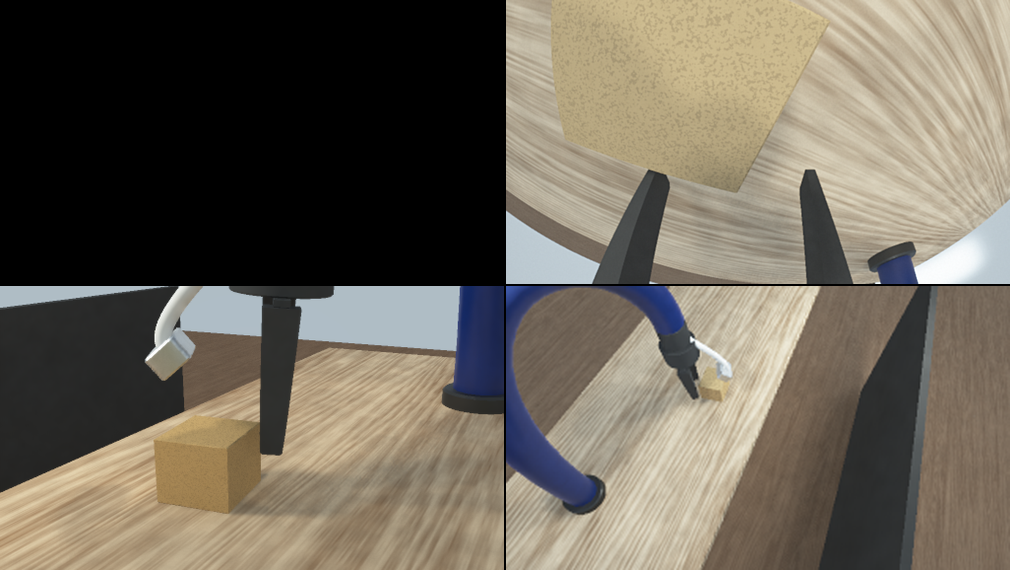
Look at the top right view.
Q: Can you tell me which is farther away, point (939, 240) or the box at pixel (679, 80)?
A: point (939, 240)
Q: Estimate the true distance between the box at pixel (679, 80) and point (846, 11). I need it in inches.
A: 3.2 inches
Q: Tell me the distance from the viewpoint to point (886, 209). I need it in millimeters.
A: 195 millimeters
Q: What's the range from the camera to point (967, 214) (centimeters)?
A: 25.1 centimeters
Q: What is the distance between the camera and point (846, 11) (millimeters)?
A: 83 millimeters
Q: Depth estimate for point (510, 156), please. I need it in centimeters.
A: 14.4 centimeters
